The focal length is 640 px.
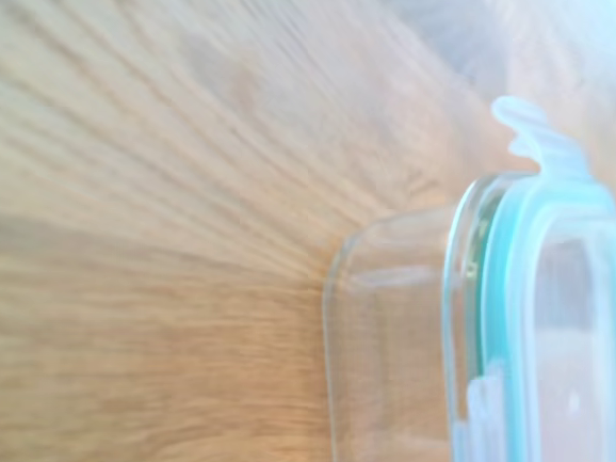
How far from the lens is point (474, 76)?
293mm

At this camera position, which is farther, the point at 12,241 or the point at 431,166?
the point at 431,166

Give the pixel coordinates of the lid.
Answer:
(565, 322)

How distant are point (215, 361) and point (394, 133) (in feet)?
0.373

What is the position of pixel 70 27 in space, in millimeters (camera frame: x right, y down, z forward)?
(-45, -39, 124)

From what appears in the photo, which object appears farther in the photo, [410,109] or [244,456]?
[410,109]

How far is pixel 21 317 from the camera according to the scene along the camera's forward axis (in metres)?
0.114

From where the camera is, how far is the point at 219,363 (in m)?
0.152

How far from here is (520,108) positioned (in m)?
0.341

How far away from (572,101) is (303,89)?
31.4 centimetres

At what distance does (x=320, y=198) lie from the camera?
188mm

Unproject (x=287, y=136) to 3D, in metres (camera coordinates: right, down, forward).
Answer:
(-0.006, -0.026, 0.177)

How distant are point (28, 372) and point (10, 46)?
5.7 cm

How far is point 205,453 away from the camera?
0.148m

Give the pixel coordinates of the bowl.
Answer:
(388,355)

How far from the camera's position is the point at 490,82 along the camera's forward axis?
31.0 cm

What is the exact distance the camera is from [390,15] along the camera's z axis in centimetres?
22.9

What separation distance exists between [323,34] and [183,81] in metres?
0.063

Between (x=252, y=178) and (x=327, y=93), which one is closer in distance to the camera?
(x=252, y=178)
